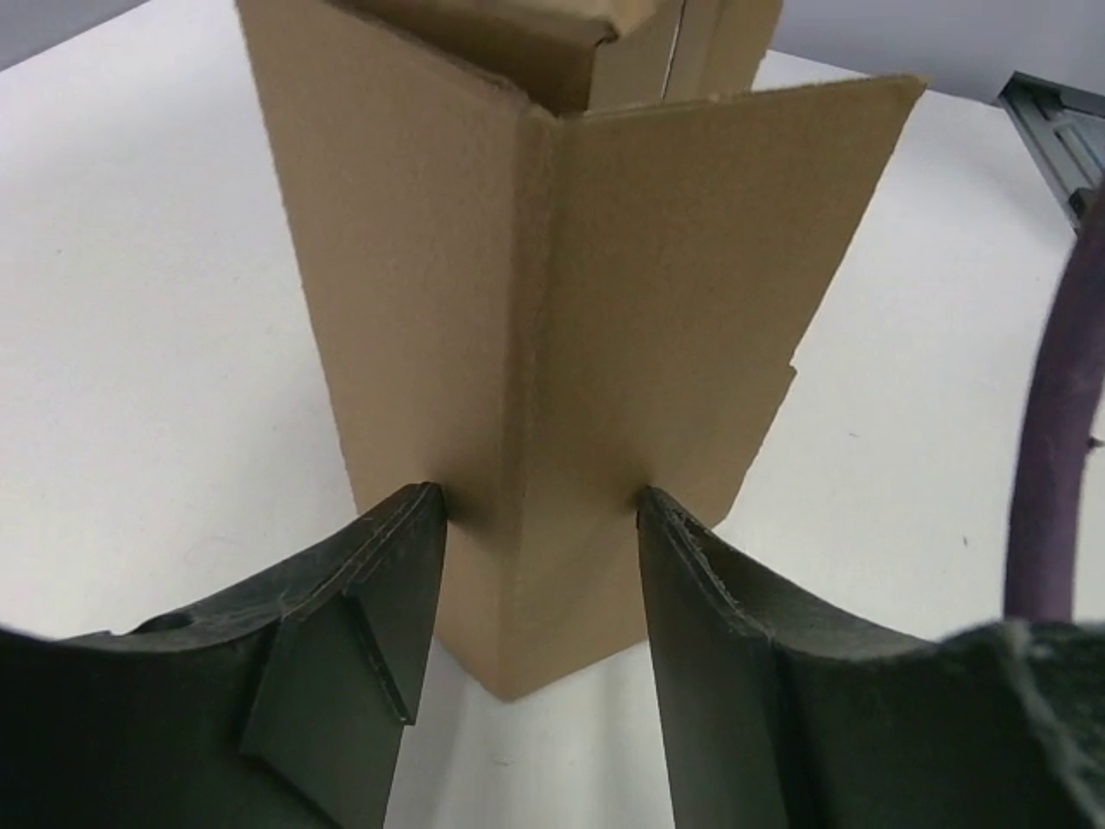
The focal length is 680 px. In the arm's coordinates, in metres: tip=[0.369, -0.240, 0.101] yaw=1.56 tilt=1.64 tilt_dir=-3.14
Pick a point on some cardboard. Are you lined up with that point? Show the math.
Cardboard: at (561, 292)
Spot straight below the gripper: (539, 494)
Gap right in the picture: about -0.003 m
Gap up in the picture: about -0.011 m (measured in the arm's xy plane; from this camera angle, the point appears above the landing spot)
Picture right, in the arm's axes = (cos(yaw), sin(yaw)) = (cos(1.56), sin(1.56)) = (0.011, 1.000)
Picture up, in the arm's axes = (-sin(yaw), cos(yaw)) = (-1.000, 0.011)
Move = gap right * picture right + gap up * picture up = -0.003 * (0.011, 1.000) + (-0.011) * (-1.000, 0.011) = (0.011, -0.003) m
Goal = tip + move = (0.369, -0.240) + (0.011, -0.003) = (0.380, -0.243) m
Length of the move = sqrt(0.011^2 + (-0.003)^2) = 0.011 m
Lined up (within 0.02 m)? 0.011 < 0.02, so yes
